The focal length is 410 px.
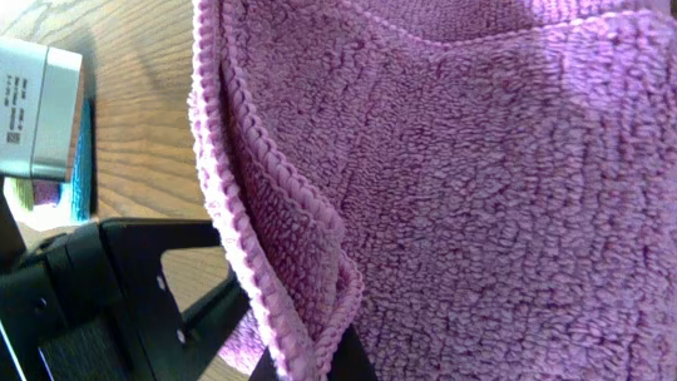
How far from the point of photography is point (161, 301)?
0.141 meters

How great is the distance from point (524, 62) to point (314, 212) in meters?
0.087

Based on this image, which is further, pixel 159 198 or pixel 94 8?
pixel 94 8

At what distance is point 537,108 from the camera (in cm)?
12.4

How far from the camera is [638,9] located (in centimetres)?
11.3

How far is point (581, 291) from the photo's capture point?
0.114 m

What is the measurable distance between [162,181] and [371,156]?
0.184 m

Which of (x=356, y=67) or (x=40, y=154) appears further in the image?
(x=356, y=67)

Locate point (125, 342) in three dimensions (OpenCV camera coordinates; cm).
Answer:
(-7.0, 5.0, 12.9)

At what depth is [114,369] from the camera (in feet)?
0.386

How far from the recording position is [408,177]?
14.7cm

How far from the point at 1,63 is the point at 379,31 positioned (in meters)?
0.123

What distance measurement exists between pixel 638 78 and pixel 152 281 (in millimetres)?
159

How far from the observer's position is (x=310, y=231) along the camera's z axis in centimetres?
8.4

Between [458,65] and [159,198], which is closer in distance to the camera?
[458,65]

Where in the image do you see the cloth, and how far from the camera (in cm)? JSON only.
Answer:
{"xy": [504, 193], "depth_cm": 12.8}

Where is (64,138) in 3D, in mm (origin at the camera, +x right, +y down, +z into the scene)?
(-86, -16, 122)

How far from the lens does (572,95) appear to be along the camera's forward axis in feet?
0.390
